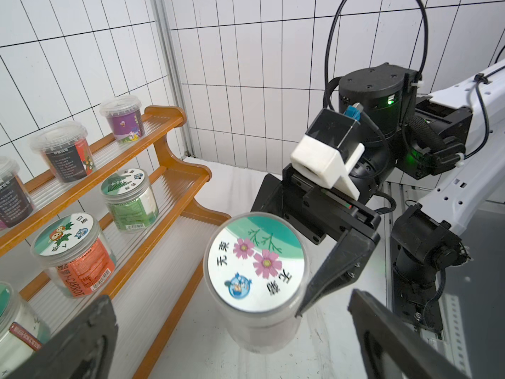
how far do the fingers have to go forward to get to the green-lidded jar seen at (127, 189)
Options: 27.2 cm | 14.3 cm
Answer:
27.2 cm
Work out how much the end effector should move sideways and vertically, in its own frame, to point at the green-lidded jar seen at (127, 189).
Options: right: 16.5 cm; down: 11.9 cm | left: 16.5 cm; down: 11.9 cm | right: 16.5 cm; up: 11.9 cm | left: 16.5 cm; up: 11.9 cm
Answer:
left: 16.5 cm; down: 11.9 cm
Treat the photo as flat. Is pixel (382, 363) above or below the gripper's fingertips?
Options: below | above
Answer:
below
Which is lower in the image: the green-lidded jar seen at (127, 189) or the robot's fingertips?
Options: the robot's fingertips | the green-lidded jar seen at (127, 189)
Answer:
the robot's fingertips
